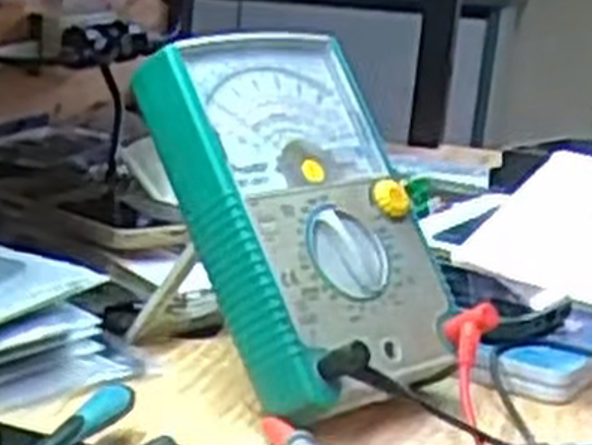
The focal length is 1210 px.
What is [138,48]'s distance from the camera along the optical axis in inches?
42.67

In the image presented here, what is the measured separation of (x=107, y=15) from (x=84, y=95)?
75 millimetres

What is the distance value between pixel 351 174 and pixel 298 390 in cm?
11.5

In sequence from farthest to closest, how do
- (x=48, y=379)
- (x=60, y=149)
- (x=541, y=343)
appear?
1. (x=60, y=149)
2. (x=541, y=343)
3. (x=48, y=379)

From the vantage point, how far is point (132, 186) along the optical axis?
2.796ft

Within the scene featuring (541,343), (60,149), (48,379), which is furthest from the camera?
(60,149)

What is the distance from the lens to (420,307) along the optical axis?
1.756 ft

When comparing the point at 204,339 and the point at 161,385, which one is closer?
the point at 161,385

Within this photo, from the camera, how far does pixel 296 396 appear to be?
483mm

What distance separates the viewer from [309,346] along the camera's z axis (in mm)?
482

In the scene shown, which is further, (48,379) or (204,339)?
(204,339)

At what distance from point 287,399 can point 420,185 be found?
1.510 feet

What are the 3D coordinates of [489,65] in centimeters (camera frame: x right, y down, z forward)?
(39.8, -32.6, 261.4)

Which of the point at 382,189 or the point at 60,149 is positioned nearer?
the point at 382,189

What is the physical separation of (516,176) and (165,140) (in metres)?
0.34

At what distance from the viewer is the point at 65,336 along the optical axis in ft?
1.64

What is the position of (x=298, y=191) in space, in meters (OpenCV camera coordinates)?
(0.001, -0.013, 0.522)

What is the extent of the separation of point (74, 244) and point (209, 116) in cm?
19.9

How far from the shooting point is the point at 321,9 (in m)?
2.34

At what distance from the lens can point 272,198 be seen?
1.674 ft

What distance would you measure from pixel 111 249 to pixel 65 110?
0.47 m

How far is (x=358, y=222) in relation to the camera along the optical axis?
0.54 meters

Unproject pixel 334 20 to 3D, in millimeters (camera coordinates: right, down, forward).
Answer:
(71, -380, 2324)
